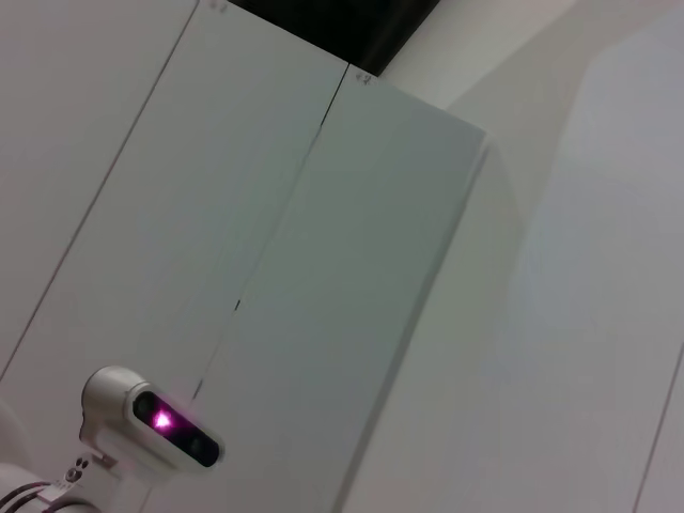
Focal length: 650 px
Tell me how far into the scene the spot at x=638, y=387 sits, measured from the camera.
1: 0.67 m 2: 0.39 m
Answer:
1: 0.67 m
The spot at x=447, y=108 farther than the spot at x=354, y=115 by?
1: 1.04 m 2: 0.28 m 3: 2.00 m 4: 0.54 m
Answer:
2: 0.28 m
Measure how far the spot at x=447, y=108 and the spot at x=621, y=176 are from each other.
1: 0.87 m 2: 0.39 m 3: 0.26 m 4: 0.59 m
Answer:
1: 0.87 m
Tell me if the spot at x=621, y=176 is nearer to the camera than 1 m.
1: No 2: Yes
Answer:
2: Yes
